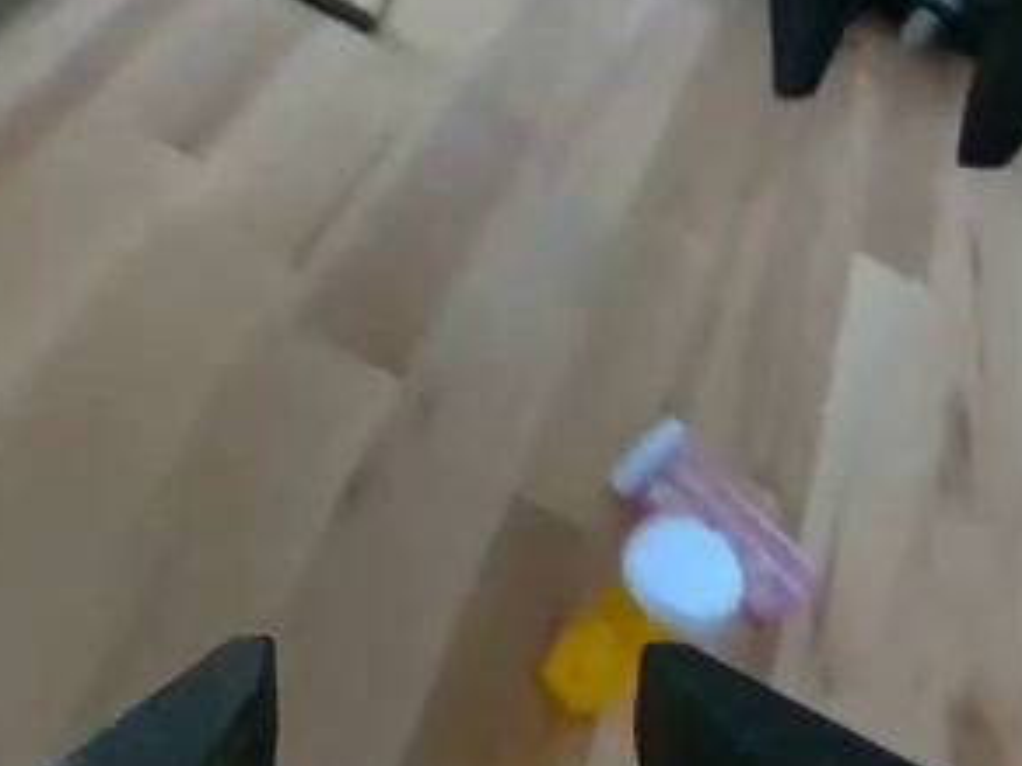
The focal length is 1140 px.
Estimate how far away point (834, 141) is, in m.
0.49
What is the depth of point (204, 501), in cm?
29.9
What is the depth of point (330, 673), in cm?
28.2
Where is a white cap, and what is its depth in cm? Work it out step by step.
Position in the image: (684, 564)
Edge pixels: (631, 539), (739, 611)
Size in pixels = √((739 - 631)² + (611 - 539)²) = 130 px
Real size ≈ 2.8 cm
Distance from the camera = focal length · real size / size in pixels = 1140 · 2.8 / 130 = 24.6 cm
